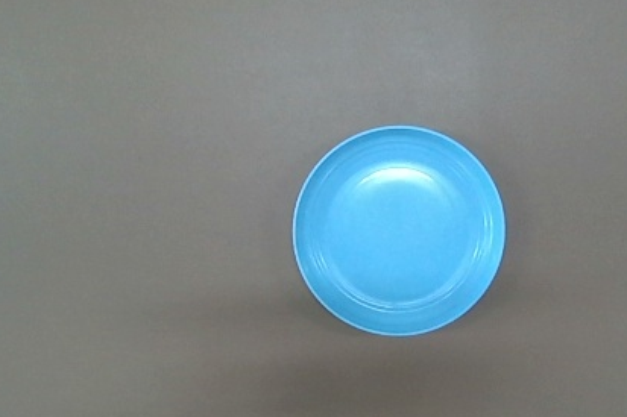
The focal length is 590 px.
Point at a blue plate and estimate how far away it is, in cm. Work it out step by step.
Pixel: (396, 229)
Endpoints: (292, 231), (504, 231)
Apparent size = 504 - 292 = 212 px
Actual size ≈ 19.7 cm
Distance = focal length * actual size / apparent size = 590 * 19.7 / 212 = 54.8 cm
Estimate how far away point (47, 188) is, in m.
0.57
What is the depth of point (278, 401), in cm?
60.0
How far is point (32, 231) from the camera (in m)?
0.58
